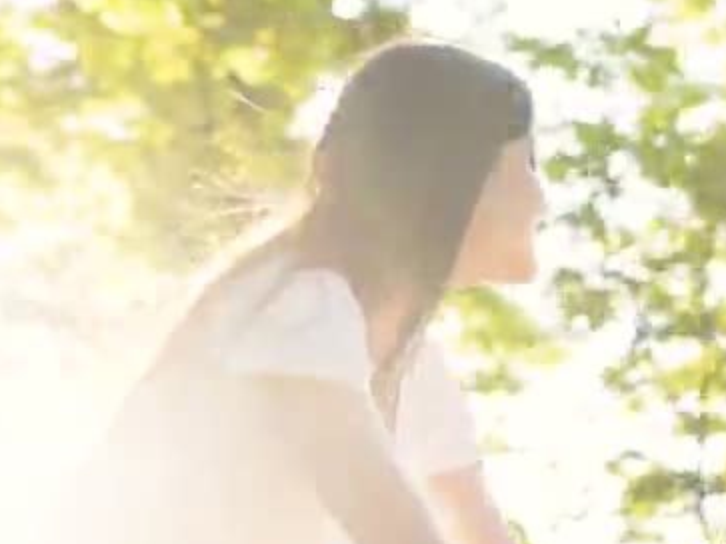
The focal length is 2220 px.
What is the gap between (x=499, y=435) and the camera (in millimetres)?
9144

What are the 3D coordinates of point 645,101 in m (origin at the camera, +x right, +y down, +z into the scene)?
(1.10, -0.67, 8.68)

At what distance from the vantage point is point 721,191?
8.38 meters

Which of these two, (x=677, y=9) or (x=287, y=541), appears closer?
(x=287, y=541)

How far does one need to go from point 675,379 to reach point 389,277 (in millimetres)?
6618

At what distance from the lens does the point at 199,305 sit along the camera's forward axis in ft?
7.87

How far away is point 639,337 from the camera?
9.04 metres

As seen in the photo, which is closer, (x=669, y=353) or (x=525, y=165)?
(x=525, y=165)

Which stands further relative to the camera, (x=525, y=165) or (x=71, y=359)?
(x=71, y=359)

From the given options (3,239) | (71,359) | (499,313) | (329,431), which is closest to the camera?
(329,431)

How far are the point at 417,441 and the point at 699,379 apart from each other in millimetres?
6262

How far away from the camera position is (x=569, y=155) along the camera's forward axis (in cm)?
869

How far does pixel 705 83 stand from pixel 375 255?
6.64m

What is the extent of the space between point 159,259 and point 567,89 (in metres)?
2.15

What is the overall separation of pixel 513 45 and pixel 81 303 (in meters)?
2.18

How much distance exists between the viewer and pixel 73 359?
6.85 meters

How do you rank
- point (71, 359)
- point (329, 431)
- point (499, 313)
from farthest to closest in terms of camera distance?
point (499, 313) → point (71, 359) → point (329, 431)

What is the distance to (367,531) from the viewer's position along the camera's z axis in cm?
225

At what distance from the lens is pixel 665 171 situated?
8554 millimetres

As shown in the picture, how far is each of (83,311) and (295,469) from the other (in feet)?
23.7

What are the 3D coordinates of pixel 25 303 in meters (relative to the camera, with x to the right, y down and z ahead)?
(-1.52, 0.14, 10.00)

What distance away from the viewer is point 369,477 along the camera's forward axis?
88.5 inches

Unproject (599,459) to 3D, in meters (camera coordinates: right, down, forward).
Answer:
(0.94, 0.75, 8.89)
